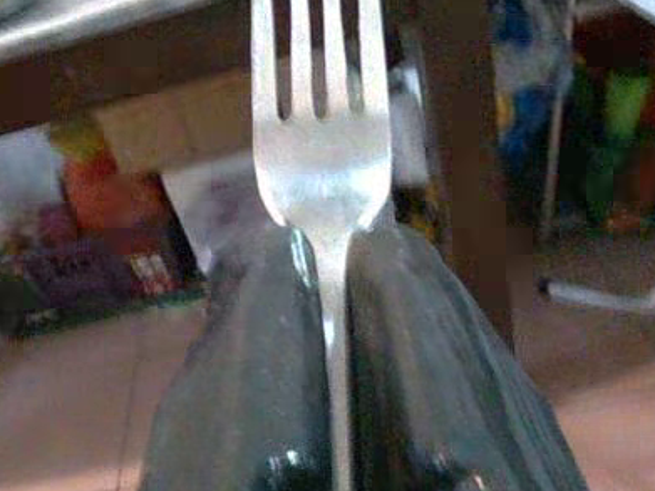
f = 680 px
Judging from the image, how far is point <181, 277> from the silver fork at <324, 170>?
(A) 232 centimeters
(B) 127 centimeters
(B) 127 centimeters

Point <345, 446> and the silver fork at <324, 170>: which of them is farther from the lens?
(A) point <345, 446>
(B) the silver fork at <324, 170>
(B) the silver fork at <324, 170>

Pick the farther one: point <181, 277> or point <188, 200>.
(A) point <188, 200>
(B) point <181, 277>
(B) point <181, 277>

